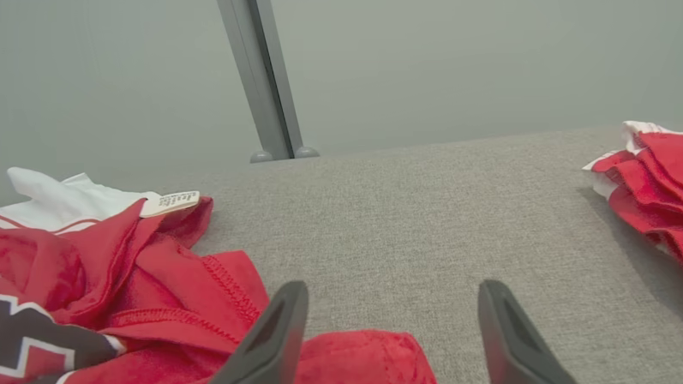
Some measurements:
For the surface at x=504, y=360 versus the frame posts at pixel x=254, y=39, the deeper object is the frame posts at pixel x=254, y=39.
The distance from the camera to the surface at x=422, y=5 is 60 centimeters.
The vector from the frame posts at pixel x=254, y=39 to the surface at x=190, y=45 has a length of 9 centimeters.
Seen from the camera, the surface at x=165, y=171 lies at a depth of 74 centimeters.
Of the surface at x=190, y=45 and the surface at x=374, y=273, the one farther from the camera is the surface at x=190, y=45.
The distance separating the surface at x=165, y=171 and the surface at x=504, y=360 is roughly 74 centimeters.
